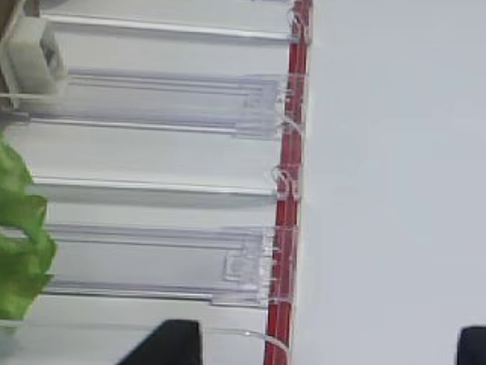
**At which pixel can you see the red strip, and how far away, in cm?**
x=291, y=171, 37 cm

